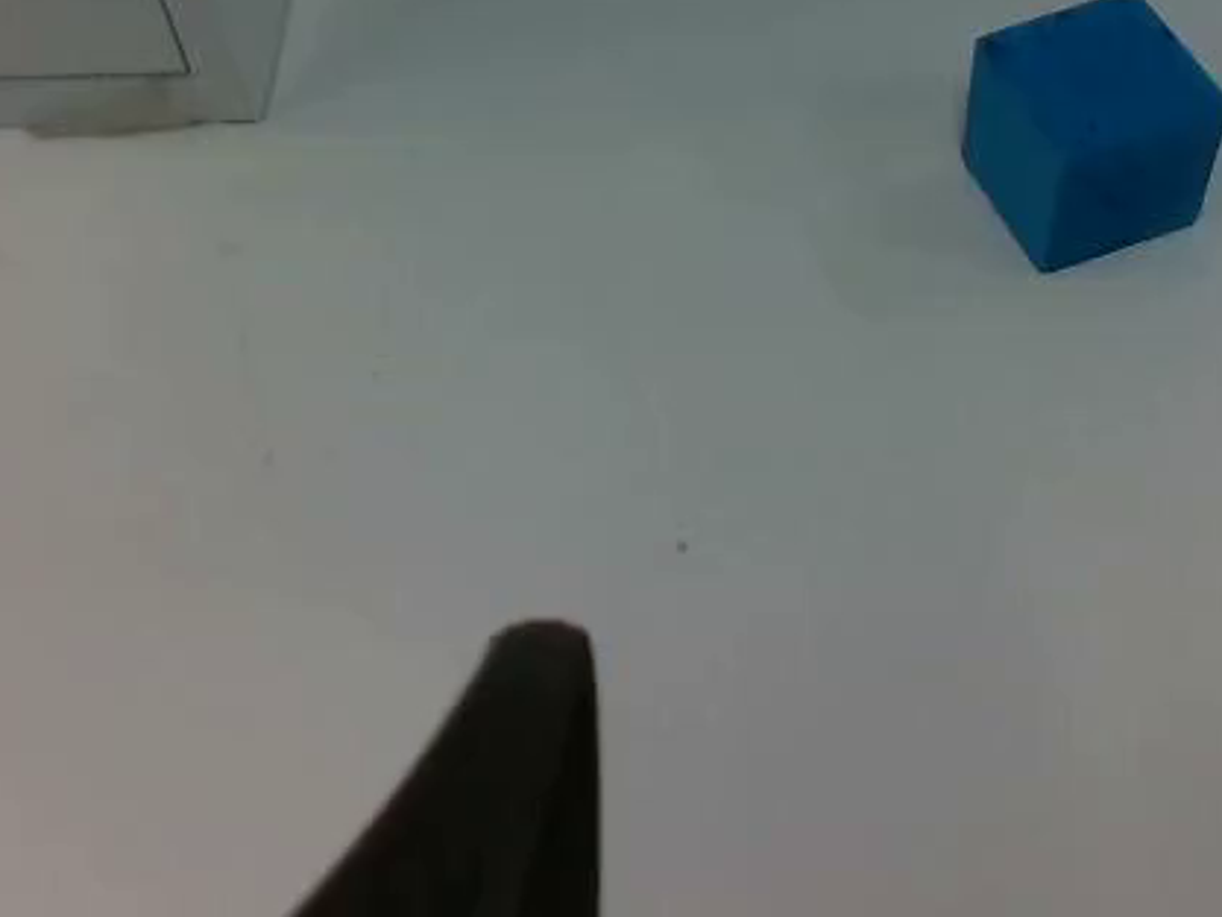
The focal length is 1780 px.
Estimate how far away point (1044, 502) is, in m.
0.450
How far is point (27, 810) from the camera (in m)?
0.412
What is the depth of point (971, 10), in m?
0.568
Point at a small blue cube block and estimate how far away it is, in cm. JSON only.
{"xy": [1097, 118], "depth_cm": 46.4}
